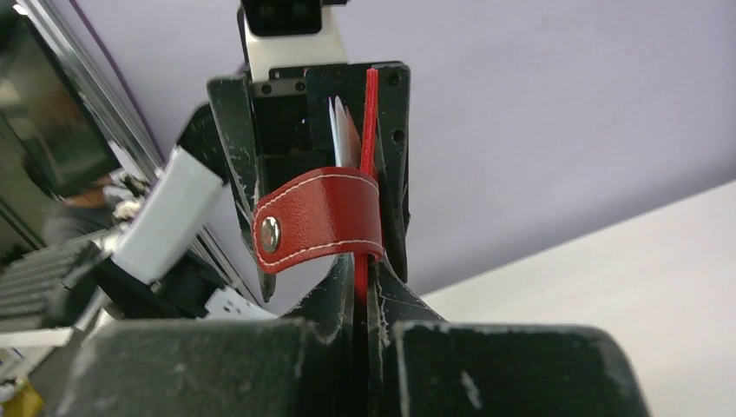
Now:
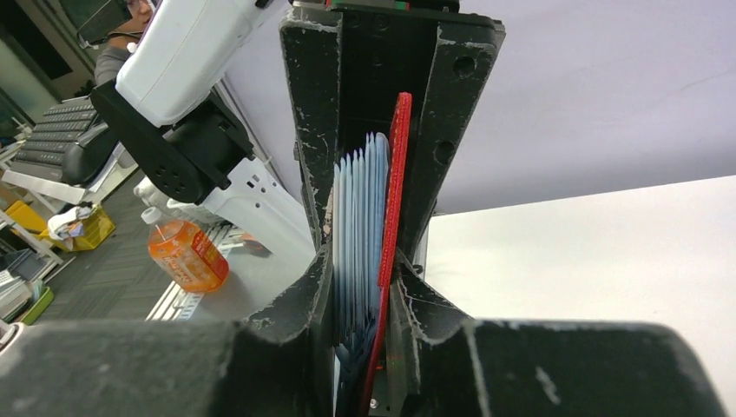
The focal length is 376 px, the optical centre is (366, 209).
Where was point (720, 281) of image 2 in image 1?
[648, 298]
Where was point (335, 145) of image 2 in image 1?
moved
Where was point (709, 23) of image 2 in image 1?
[567, 114]
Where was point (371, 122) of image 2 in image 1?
moved
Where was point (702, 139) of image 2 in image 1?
[596, 193]
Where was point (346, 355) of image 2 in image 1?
moved
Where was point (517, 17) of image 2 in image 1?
[435, 126]
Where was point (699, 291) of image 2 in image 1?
[637, 310]
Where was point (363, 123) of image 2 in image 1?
moved
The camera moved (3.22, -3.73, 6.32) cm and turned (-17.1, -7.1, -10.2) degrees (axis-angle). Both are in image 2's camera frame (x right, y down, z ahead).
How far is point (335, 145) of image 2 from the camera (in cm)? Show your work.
In image 1: it moved, so can't triangulate
Estimated depth ≈ 14.6 cm
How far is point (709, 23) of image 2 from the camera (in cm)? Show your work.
In image 1: (567, 114)
Lens distortion: small
Corrected for the turn = (567, 114) rotated by (17.1, 7.1, 10.2) degrees = (691, 19)
Disparity in x = 691 - 709 = -18 px
Pixels from centre = 691 - 366 = 325 px
Depth = (focal length × move right - pixels from centre × move ahead) / disparity = (376 × 3.22 - 325 × 6.32) / (-18) = (1210.72 - 2054) / (-18) = -843.28 / (-18) = 46.8 cm
